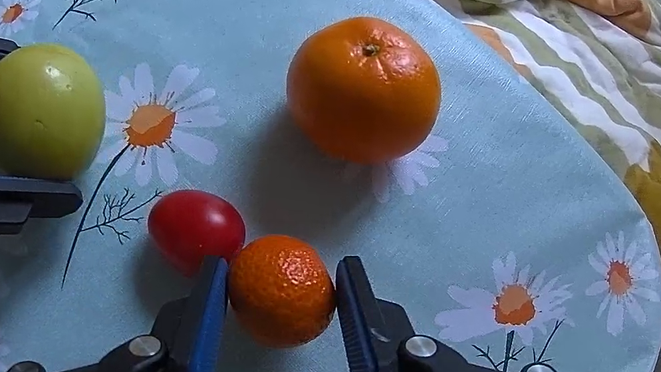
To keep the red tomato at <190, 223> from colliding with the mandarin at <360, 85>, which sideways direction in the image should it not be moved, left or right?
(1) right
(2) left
1
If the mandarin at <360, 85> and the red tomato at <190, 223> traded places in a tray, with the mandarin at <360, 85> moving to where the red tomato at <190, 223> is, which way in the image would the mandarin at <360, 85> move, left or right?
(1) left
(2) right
1
